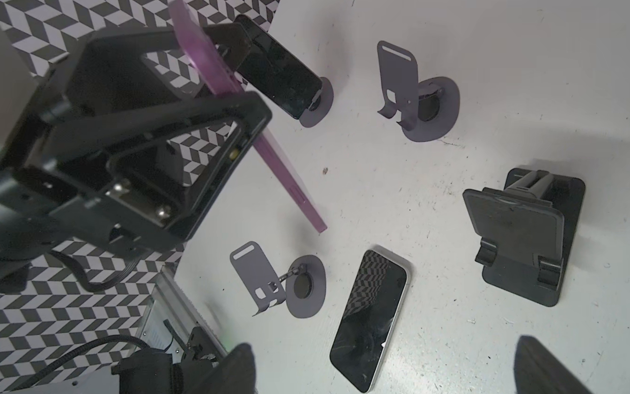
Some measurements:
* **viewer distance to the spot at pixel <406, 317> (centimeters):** 35
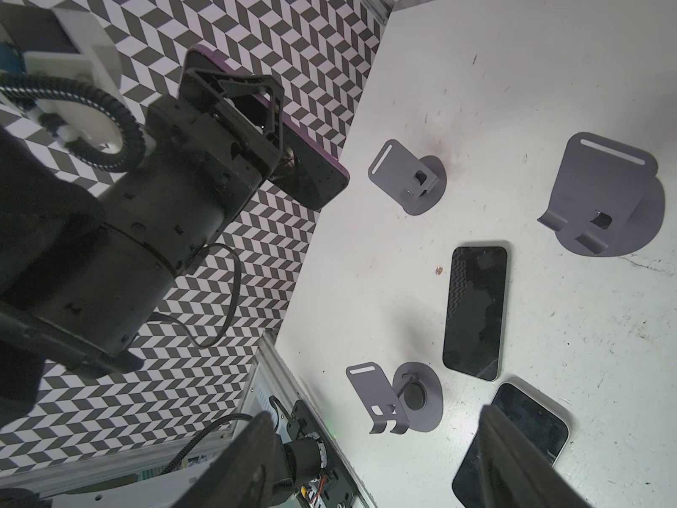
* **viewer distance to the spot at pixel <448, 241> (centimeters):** 38
